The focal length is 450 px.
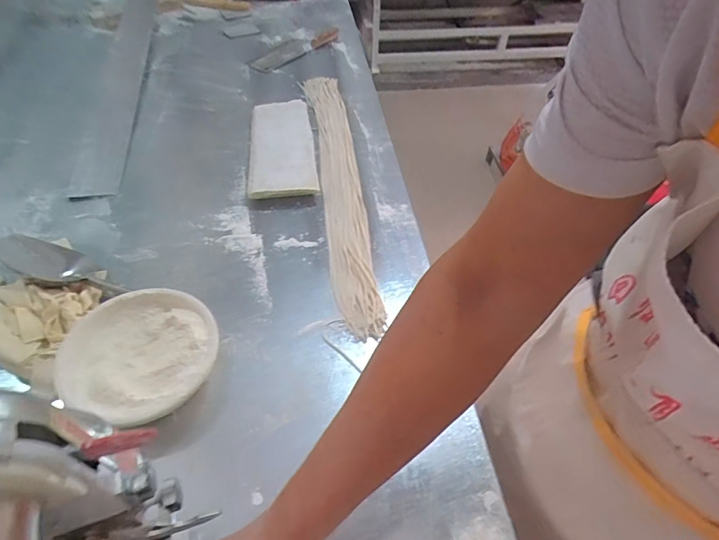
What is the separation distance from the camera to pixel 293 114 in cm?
105.7

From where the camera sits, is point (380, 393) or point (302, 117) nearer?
point (380, 393)

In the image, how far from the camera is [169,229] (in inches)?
32.03

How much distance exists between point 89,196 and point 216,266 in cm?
31.4

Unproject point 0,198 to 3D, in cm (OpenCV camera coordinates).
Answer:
(-69.0, -13.7, 86.8)

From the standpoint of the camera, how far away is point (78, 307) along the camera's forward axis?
0.67 meters

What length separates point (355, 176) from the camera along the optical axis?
3.123 feet

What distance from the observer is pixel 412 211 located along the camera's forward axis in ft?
2.94

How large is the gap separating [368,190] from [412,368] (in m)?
0.63

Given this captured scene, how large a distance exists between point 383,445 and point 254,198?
2.083ft

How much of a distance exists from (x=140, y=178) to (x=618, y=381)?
1.12 m

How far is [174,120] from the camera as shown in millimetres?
1026

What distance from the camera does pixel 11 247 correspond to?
27.88 inches

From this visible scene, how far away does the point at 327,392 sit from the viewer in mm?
623

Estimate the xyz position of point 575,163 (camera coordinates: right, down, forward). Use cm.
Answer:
(13.0, -6.4, 27.2)

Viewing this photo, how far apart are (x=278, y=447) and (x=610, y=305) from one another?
1.364 feet

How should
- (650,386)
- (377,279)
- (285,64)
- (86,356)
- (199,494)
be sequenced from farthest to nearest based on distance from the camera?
1. (285,64)
2. (377,279)
3. (86,356)
4. (199,494)
5. (650,386)

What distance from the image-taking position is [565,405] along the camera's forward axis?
1.688 ft

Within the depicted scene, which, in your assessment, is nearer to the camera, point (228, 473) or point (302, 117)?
point (228, 473)

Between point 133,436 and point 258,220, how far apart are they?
61.9cm

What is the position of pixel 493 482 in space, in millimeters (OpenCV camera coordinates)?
(163, 259, 552)

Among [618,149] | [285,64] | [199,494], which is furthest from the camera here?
[285,64]

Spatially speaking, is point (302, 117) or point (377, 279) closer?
point (377, 279)
